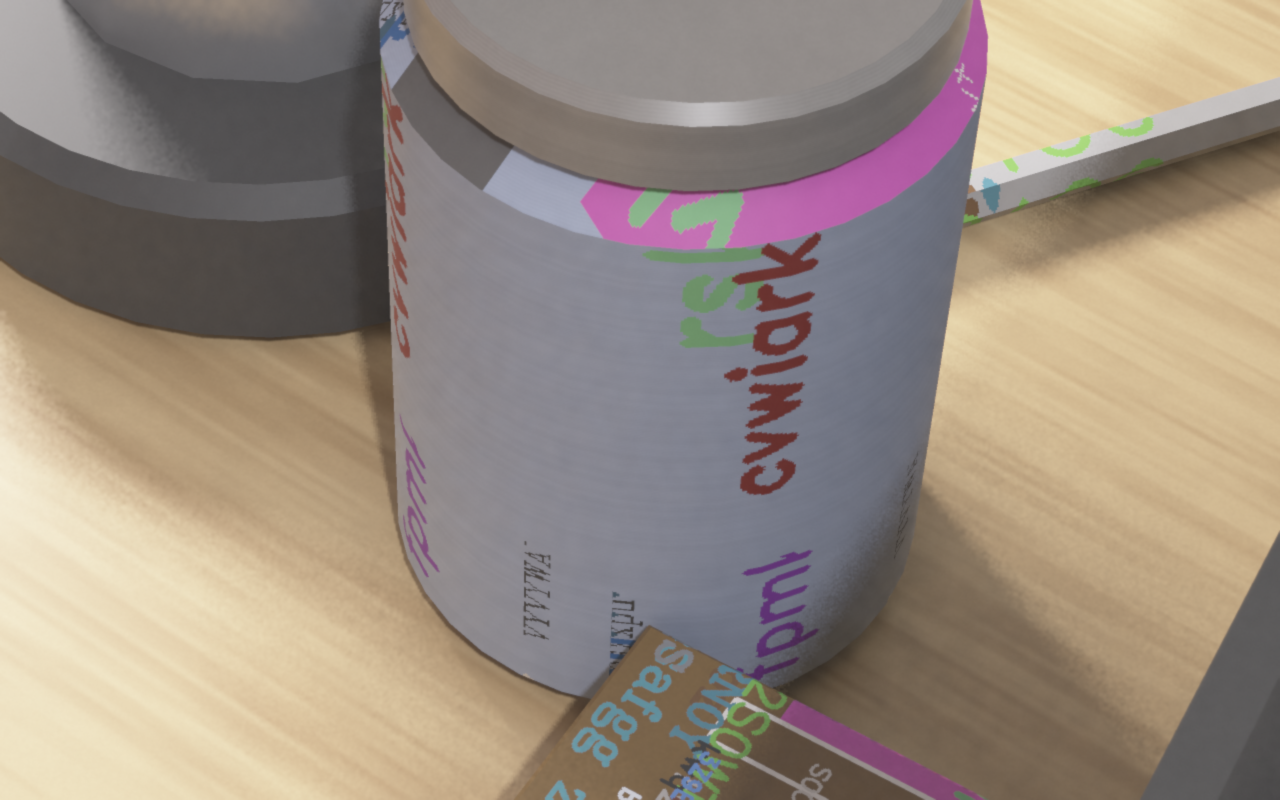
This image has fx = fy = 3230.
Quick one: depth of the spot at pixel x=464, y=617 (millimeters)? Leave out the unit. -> 476
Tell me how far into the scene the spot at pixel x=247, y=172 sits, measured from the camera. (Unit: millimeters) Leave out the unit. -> 500
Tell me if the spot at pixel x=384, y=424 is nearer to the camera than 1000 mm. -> Yep
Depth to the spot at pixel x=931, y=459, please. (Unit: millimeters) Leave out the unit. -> 513
